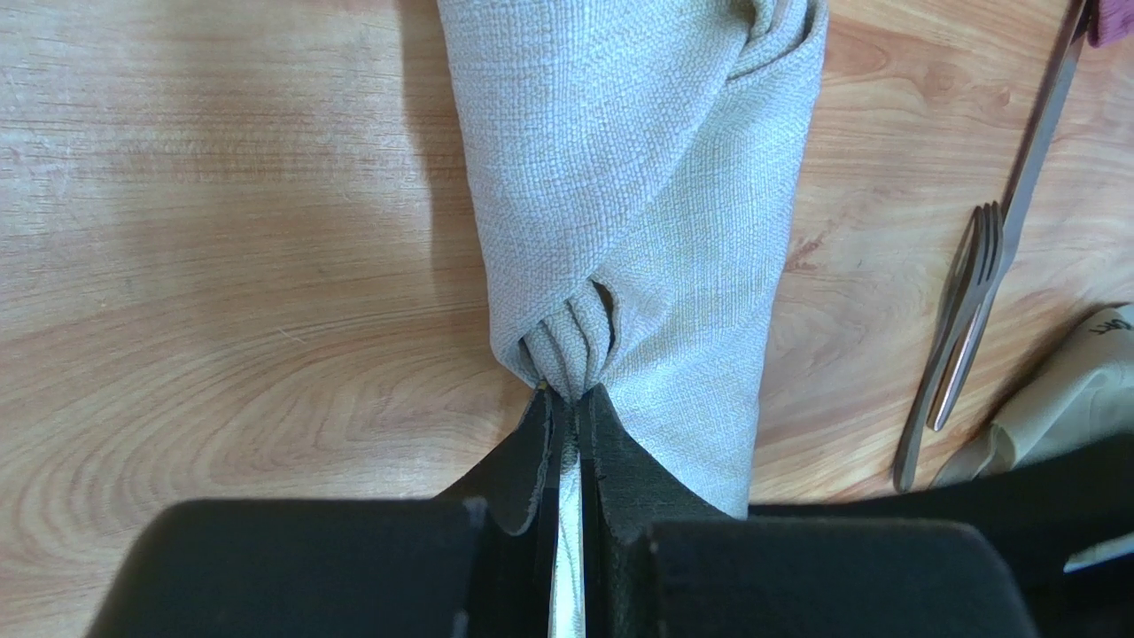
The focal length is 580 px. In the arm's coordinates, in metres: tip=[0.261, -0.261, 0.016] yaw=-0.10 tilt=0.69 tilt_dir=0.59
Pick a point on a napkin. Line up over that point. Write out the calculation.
Napkin: pixel (639, 199)
Going straight down, the gripper lands at: (554, 381)
Gap right in the image ≈ 0.009 m
Gap up in the image ≈ 0.053 m
Image right, in the arm's axes = (cos(yaw), sin(yaw)) = (cos(-0.10), sin(-0.10)) = (0.995, -0.100)
Image up, in the arm's axes = (-sin(yaw), cos(yaw)) = (0.100, 0.995)
Move = gap right × image right + gap up × image up = 0.009 × (0.995, -0.100) + 0.053 × (0.100, 0.995) = (0.014, 0.052) m
Goal = tip + move = (0.261, -0.261) + (0.014, 0.052) = (0.275, -0.209) m
Length of the move = √(0.014² + 0.052²) = 0.054 m
Lined up before moving (within 0.02 m)? 0.054 ≥ 0.02, so no
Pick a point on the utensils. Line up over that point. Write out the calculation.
Utensils: pixel (978, 299)
Going straight down, the gripper lands at: (554, 381)
Gap right in the image ≈ 0.219 m
Gap up in the image ≈ -0.021 m (as if seen from straight overhead; perspective puts the point's pixel above the landing spot)
Image right, in the arm's axes = (cos(yaw), sin(yaw)) = (cos(-0.10), sin(-0.10)) = (0.995, -0.100)
Image up, in the arm's axes = (-sin(yaw), cos(yaw)) = (0.100, 0.995)
Move = gap right × image right + gap up × image up = 0.219 × (0.995, -0.100) + (-0.021) × (0.100, 0.995) = (0.216, -0.043) m
Goal = tip + move = (0.261, -0.261) + (0.216, -0.043) = (0.477, -0.304) m
Length of the move = √(0.216² + (-0.043)²) = 0.220 m
Lined up before moving (within 0.02 m)? 0.220 ≥ 0.02, so no
